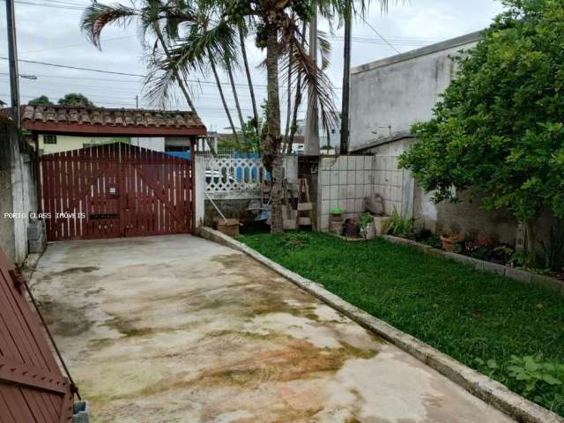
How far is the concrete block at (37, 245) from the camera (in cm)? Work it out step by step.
Edge pixels: (28, 245), (47, 245)
Physical size ≈ 31.3 cm
Size in pixels = 47 - 28 = 19 px
Focal length ≈ 450 px
Depth = focal length · physical size / size in pixels = 450 · 31.3 / 19 = 741.3 cm
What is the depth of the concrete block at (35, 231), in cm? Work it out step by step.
Edge pixels: (36, 219), (36, 240)
Physical size ≈ 34.1 cm
Size in pixels = 240 - 219 = 21 px
Depth = focal length · physical size / size in pixels = 450 · 34.1 / 21 = 730.7 cm
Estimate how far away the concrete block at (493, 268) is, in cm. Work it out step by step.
Edge pixels: (484, 265), (506, 271)
Physical size ≈ 31.7 cm
Size in pixels = √((506 - 484)² + (271 - 265)²) = 23 px
Depth = focal length · physical size / size in pixels = 450 · 31.7 / 23 = 620.2 cm
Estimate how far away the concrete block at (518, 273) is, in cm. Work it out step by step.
Edge pixels: (505, 272), (532, 278)
Physical size ≈ 35.8 cm
Size in pixels = √((532 - 505)² + (278 - 272)²) = 28 px
Depth = focal length · physical size / size in pixels = 450 · 35.8 / 28 = 575.4 cm
